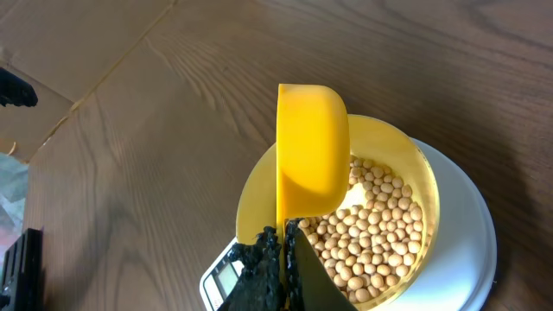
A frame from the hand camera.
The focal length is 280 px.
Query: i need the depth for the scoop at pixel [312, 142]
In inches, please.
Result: 4.2 inches.
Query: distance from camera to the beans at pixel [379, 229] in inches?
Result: 6.8 inches.
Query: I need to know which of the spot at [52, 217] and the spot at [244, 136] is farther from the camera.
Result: The spot at [52, 217].
